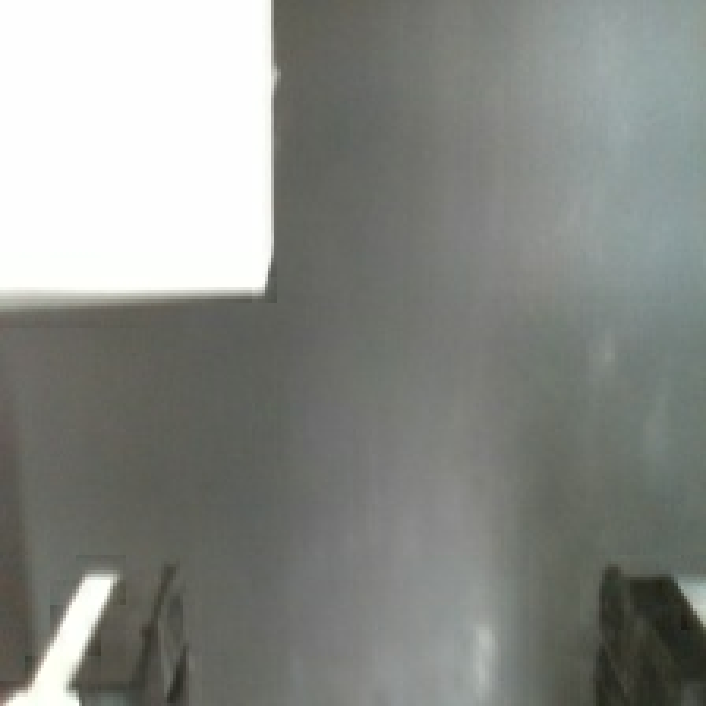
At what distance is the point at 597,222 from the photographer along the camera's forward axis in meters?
0.168

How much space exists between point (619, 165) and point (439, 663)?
0.374 feet

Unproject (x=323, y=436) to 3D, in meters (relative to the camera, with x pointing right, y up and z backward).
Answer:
(-0.012, -0.017, -0.163)

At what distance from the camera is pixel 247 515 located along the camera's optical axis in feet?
0.535

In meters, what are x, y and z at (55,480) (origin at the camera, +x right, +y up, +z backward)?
(-0.094, -0.023, -0.155)

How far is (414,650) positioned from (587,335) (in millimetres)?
86

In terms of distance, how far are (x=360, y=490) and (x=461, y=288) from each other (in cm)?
5.1

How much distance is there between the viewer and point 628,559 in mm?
183

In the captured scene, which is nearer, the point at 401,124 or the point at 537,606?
the point at 401,124

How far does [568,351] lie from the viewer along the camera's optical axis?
171mm

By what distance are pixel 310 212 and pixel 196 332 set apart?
41 millimetres

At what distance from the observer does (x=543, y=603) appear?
18.0cm

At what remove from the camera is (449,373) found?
0.167 metres

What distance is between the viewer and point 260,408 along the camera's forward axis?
0.160 metres

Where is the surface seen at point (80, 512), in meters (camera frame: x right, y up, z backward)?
(-0.087, -0.029, -0.156)

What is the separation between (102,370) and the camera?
0.153 metres

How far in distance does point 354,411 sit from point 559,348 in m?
0.071

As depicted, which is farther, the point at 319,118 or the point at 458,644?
the point at 458,644

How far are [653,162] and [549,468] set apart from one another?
68 mm

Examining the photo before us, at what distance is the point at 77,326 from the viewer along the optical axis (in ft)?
0.495
